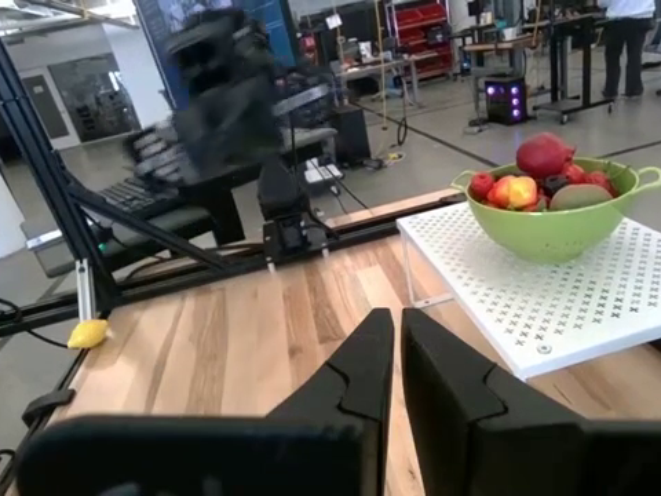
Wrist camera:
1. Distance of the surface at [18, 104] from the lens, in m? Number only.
0.72
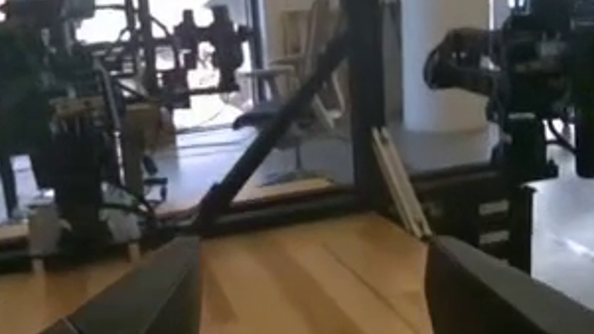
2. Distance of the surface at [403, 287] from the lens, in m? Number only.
0.61
